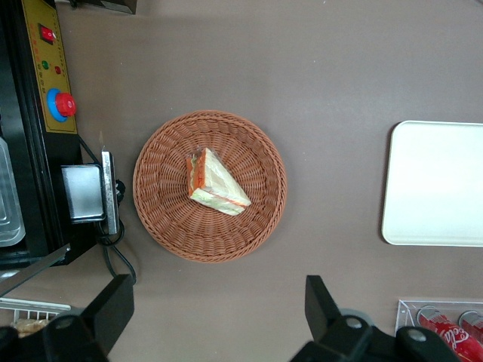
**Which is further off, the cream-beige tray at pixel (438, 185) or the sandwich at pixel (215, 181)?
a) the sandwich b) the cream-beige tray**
b

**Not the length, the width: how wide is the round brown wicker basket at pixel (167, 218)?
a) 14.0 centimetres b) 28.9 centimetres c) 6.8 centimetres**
b

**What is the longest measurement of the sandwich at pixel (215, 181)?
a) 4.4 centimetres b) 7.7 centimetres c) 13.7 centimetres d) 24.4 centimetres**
c

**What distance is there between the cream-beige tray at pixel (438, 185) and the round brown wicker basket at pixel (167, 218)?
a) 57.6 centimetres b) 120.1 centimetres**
a

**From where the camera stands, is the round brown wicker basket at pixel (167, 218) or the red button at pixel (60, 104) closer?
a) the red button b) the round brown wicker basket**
a

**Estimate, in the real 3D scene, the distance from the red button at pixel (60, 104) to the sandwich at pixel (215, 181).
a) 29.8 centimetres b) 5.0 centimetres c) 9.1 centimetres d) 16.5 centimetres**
a

